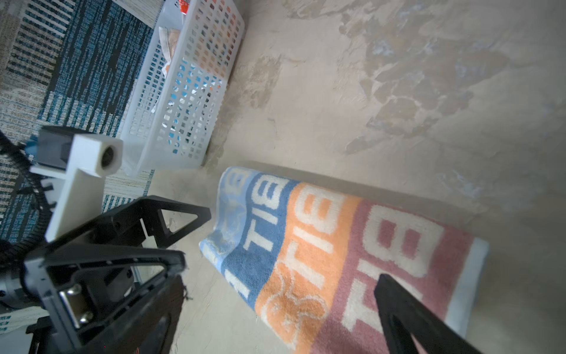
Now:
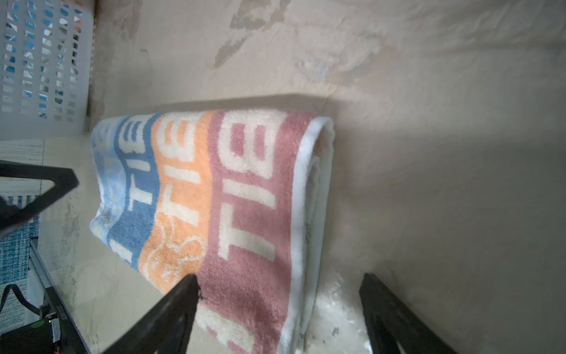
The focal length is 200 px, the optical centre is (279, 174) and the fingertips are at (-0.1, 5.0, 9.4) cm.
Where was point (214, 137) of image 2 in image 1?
[359, 224]
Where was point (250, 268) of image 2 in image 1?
[378, 349]
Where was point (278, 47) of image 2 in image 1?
[419, 156]
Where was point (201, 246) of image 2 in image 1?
[323, 308]
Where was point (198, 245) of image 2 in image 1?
[319, 306]
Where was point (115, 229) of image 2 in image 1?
[229, 260]
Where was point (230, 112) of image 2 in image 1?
[378, 207]
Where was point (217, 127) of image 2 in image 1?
[363, 216]
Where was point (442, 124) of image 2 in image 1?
out of view
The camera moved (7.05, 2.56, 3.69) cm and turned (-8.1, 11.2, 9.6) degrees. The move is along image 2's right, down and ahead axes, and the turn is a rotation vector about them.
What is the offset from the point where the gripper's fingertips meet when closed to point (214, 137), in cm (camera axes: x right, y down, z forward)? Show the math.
In image 1: (359, 224)
Lens distortion: small
With the camera's turn undone = (359, 224) rotated by (8.1, -11.2, -9.6) degrees = (320, 183)
Parallax in x = 320 - 214 = 106 px
Pixels from centre = 320 - 279 = 41 px
Depth = (focal length * move right - pixels from centre * move ahead) / parallax = (200 * 7.05 - 41 * 3.69) / 106 = (1410 - 151.29) / 106 = 1258.71 / 106 = 11.9 cm
Right of the camera = (x - centre x) * depth / focal length = (214 - 279) * 11.9 / 200 = -3.9 cm
Down from the camera = (y - centre y) * depth / focal length = (137 - 174) * 11.9 / 200 = -2.2 cm
Offset = (right, down, depth) - fingertips = (-3.9, -2.2, 11.9) - (-0.1, 5.0, 9.4) = (-3.8, -7.2, 2.5) cm
Between the fingers? no
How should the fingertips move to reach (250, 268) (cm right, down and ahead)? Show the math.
In image 1: (378, 349)
Lens distortion: small
With the camera's turn undone = (378, 349) rotated by (8.1, -11.2, -9.6) degrees = (347, 281)
Parallax in x = 347 - 250 = 97 px
Pixels from centre = 347 - 279 = 68 px
Depth = (focal length * move right - pixels from centre * move ahead) / parallax = (200 * 7.05 - 68 * 3.69) / 97 = (1410 - 250.92) / 97 = 1159.08 / 97 = 11.9 cm
Right of the camera ~ -1.8 cm
Down from the camera ~ 5.3 cm
Offset = (right, down, depth) - fingertips = (-1.8, 5.3, 11.9) - (-0.1, 5.0, 9.4) = (-1.7, 0.3, 2.5) cm
Between the fingers? no
